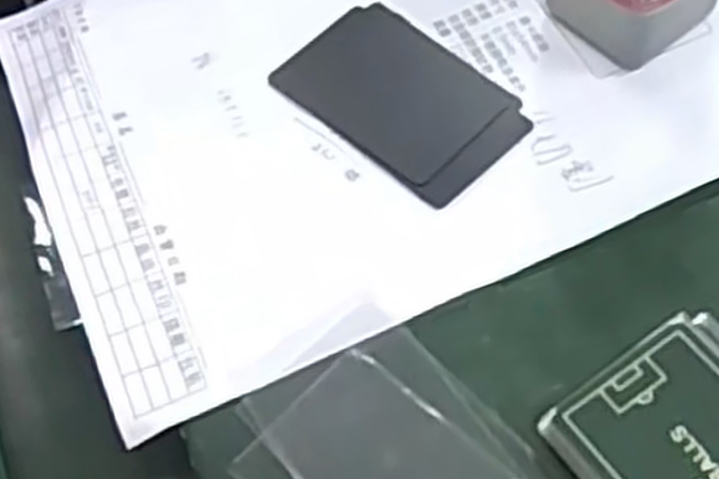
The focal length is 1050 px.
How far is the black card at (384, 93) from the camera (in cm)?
41.4
